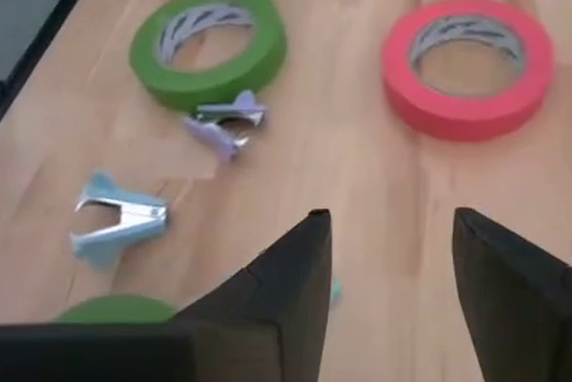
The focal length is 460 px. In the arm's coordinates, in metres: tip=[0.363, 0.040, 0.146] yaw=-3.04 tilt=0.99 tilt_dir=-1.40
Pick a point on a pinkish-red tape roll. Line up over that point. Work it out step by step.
Pinkish-red tape roll: at (459, 118)
Going straight down, the gripper lands at: (406, 365)
Gap right in the image ≈ 0.043 m
Gap up in the image ≈ 0.138 m
Image right, in the arm's axes = (cos(yaw), sin(yaw)) = (cos(-3.04), sin(-3.04)) = (-0.995, -0.101)
Image up, in the arm's axes = (-sin(yaw), cos(yaw)) = (0.101, -0.995)
Move = gap right × image right + gap up × image up = 0.043 × (-0.995, -0.101) + 0.138 × (0.101, -0.995) = (-0.029, -0.142) m
New position = tip + move = (0.363, 0.040) + (-0.029, -0.142) = (0.334, -0.102) m
Length of the move = √((-0.029)² + (-0.142)²) = 0.145 m
Already lined up (within 0.02 m)? 0.145 ≥ 0.02, so no
